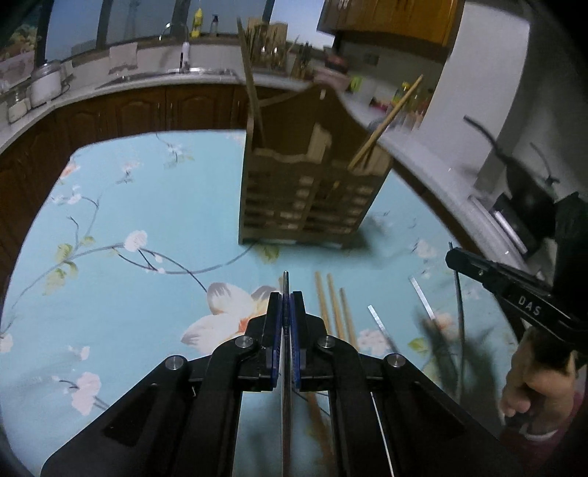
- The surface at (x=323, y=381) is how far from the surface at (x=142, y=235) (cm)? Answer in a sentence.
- The straight-line distance between the surface at (x=142, y=235) and the surface at (x=323, y=381) is 25.8 cm.
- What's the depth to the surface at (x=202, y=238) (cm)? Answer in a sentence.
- The surface at (x=202, y=238) has a depth from the camera of 25.6 cm.
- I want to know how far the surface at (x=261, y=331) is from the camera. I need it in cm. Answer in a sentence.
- The surface at (x=261, y=331) lies at roughly 8.3 cm from the camera.
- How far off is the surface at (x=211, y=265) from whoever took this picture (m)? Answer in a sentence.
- Along the camera's viewing axis, the surface at (x=211, y=265) is 0.233 m out.
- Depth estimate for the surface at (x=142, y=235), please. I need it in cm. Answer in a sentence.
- From the lens, the surface at (x=142, y=235) is about 23.7 cm away.
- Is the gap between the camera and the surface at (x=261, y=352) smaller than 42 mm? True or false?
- False.
